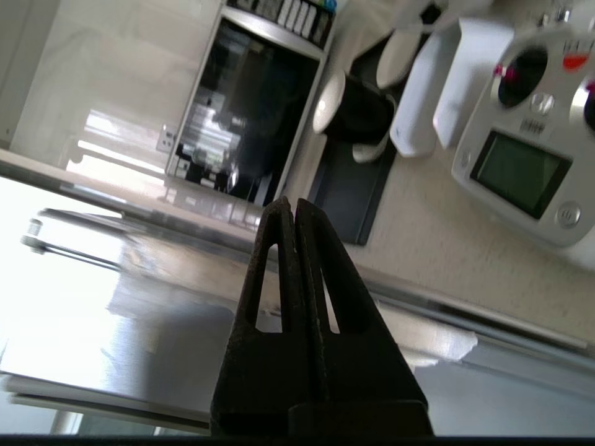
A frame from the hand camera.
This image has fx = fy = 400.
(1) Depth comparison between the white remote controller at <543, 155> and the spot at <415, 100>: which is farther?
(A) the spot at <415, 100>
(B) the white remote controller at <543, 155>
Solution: A
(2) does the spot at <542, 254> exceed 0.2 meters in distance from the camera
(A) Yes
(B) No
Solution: A
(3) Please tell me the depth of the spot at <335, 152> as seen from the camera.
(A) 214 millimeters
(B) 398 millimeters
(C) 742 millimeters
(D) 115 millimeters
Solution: C
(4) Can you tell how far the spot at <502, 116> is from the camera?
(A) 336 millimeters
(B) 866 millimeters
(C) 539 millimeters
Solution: A
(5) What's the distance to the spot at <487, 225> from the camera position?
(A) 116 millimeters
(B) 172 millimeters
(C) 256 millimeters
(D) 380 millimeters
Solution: D
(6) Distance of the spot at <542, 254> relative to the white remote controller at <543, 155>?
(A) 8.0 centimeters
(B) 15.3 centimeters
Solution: A
